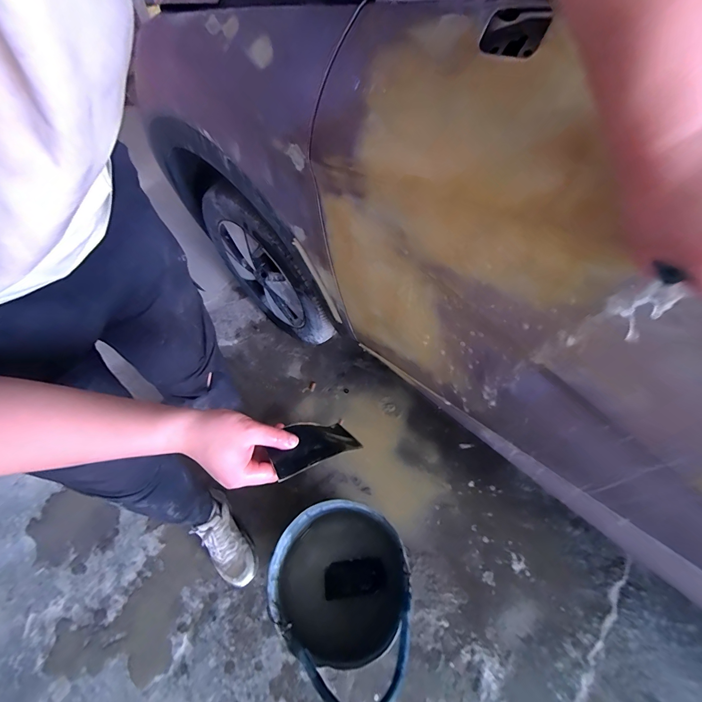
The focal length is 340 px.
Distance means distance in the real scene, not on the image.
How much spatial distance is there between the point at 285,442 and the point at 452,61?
0.456 metres

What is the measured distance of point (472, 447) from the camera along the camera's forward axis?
113.9 cm

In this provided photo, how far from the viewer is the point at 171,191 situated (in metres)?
1.500

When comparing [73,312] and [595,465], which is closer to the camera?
[73,312]

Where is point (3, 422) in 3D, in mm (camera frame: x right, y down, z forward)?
(-323, 66, 317)

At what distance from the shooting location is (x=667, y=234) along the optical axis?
9.39 inches

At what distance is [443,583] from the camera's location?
931mm

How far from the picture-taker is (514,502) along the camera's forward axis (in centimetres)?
104.0

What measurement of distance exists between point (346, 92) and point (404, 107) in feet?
0.311

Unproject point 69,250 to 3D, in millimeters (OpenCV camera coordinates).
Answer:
(-324, -116, 392)

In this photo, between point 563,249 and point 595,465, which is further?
point 595,465

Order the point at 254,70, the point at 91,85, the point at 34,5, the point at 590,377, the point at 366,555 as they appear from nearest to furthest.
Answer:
the point at 34,5 < the point at 91,85 < the point at 590,377 < the point at 254,70 < the point at 366,555

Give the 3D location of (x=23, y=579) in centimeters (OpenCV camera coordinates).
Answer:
(-99.3, 69.3, 103.3)

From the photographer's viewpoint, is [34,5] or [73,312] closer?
[34,5]

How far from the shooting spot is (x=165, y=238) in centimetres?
59.6

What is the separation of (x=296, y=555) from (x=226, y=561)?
0.642 feet

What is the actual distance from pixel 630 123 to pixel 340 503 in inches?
29.03

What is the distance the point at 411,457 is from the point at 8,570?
130.2cm

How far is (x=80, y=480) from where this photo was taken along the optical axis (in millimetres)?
570

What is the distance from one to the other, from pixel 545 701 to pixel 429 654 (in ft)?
0.867

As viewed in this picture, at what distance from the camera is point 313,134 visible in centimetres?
51.5

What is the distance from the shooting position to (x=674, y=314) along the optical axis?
1.049ft

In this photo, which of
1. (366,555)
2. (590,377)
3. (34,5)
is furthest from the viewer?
(366,555)
